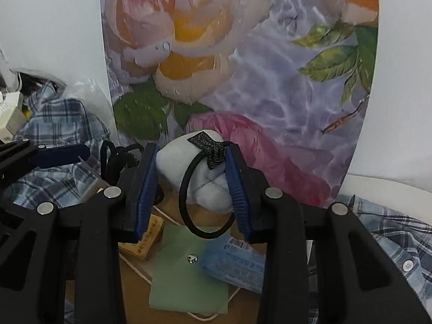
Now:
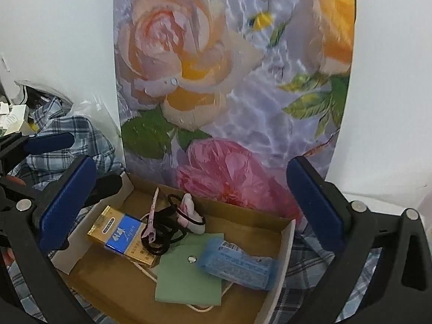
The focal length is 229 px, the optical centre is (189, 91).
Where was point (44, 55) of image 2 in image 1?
[37, 39]
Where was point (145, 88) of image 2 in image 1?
[135, 58]
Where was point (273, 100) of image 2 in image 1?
[286, 59]
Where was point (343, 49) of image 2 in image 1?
out of view
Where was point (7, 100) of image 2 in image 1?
[5, 90]
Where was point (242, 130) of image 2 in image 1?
[249, 99]
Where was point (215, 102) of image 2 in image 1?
[216, 66]
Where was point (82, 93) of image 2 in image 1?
[76, 74]
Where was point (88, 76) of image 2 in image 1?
[80, 54]
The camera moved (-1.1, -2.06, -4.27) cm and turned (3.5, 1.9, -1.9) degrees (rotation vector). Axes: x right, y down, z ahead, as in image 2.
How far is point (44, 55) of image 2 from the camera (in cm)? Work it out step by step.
Match in image 1: (37, 39)
Lens distortion: too large to triangulate
Depth ~ 50.0 cm
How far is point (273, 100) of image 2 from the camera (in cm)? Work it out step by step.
Match in image 1: (286, 59)
Lens distortion: too large to triangulate
Depth ~ 20.8 cm
